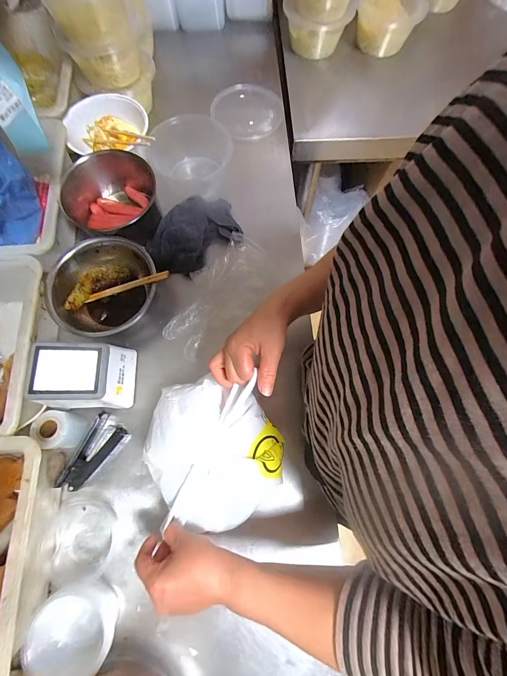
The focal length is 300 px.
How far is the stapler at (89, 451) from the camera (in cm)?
47.8
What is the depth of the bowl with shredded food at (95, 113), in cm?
60.5
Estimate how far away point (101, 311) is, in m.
0.50
